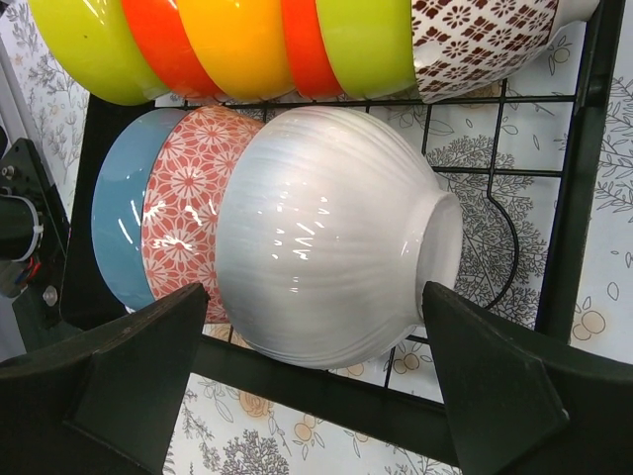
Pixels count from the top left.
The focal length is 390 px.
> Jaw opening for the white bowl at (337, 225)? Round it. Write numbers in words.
Nine centimetres.
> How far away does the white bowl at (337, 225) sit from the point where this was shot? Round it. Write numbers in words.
Thirteen centimetres.
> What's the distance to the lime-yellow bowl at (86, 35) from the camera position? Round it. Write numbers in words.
Twenty-one centimetres.
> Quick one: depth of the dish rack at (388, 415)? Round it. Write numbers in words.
Nineteen centimetres.
